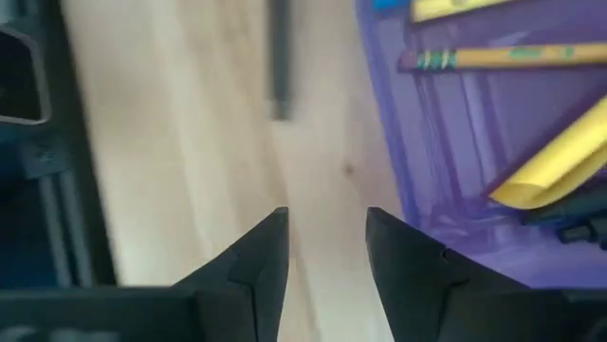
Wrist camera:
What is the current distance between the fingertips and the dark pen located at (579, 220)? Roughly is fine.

approx 9cm

